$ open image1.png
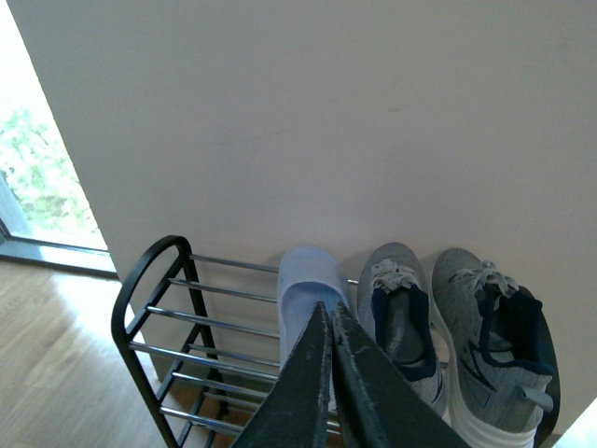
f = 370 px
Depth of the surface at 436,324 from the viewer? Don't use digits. forty-four centimetres
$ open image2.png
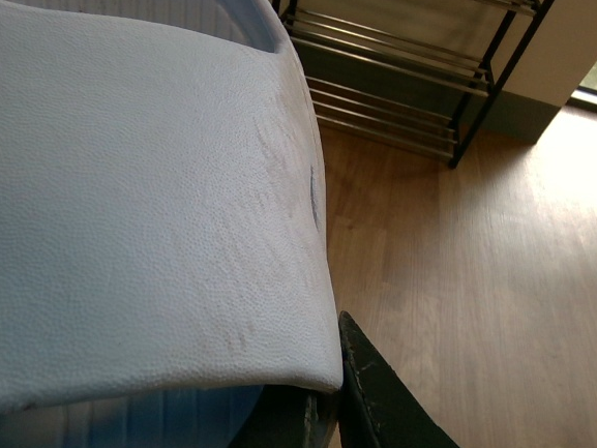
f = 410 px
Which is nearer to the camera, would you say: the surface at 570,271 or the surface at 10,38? the surface at 10,38
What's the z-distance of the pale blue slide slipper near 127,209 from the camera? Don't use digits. six centimetres
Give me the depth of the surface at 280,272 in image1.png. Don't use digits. fifty-two centimetres
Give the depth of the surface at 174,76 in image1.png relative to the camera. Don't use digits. forty-six centimetres
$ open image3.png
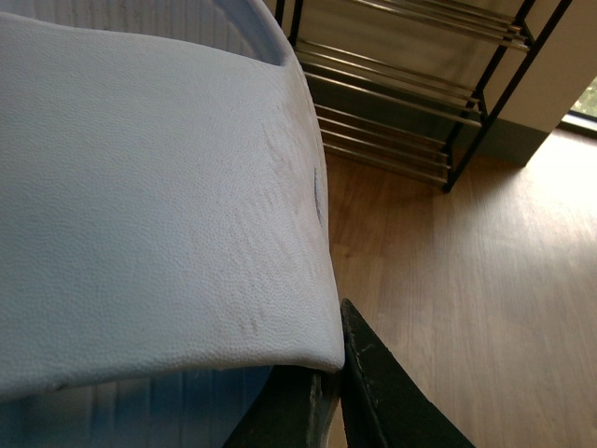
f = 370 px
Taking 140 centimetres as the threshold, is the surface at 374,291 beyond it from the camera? no
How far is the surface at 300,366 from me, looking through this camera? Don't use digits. seven centimetres
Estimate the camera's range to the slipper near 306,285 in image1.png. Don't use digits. fifty centimetres
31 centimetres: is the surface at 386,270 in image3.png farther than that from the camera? yes
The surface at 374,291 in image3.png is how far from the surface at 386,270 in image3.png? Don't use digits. six centimetres
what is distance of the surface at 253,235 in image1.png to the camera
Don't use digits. fifty-eight centimetres
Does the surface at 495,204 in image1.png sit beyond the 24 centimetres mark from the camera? yes
